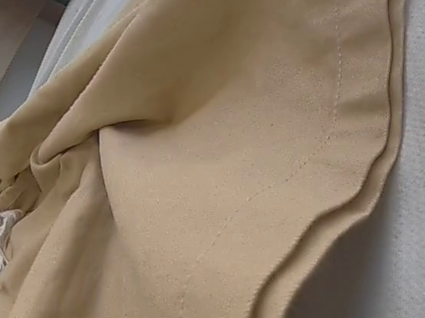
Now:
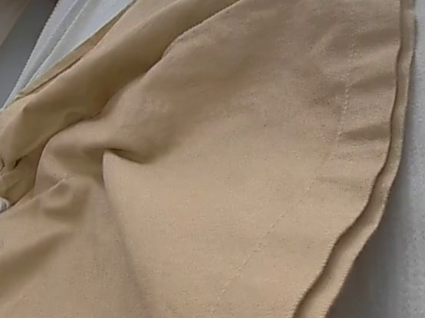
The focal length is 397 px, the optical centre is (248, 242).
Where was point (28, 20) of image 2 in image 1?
[30, 45]
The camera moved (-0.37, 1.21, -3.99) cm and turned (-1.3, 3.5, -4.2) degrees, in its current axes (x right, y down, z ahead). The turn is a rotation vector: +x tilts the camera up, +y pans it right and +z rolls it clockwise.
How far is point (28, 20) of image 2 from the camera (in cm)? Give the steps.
In image 1: (30, 45)
Lens distortion: too large to triangulate
Depth ≈ 107.2 cm
